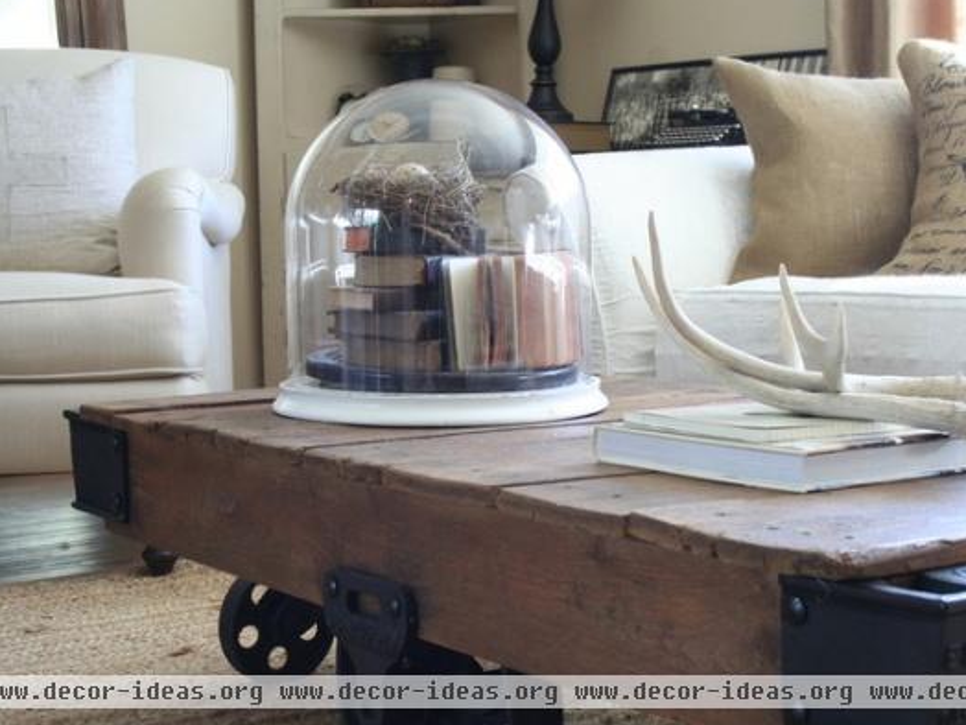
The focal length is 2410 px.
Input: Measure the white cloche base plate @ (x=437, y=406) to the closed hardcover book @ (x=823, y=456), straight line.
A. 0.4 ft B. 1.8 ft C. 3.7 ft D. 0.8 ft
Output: B
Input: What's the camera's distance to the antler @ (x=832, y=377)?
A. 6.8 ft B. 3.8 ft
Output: A
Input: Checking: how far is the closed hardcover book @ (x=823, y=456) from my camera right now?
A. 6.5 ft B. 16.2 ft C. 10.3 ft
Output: A
